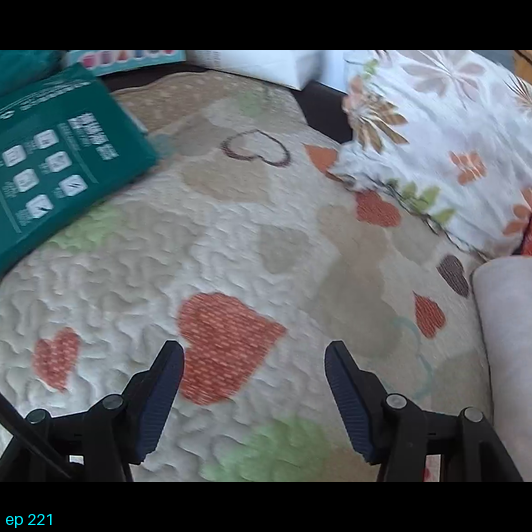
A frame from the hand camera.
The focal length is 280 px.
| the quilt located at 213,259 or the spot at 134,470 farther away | the quilt located at 213,259 |
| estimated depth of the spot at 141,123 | 33 cm |
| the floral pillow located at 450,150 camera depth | 37 cm |
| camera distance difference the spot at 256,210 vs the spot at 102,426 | 26 cm |
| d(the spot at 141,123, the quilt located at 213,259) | 25 cm |
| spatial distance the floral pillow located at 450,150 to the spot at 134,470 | 57 cm |
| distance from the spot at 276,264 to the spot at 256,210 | 8 cm |
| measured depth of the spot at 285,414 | 18 cm |
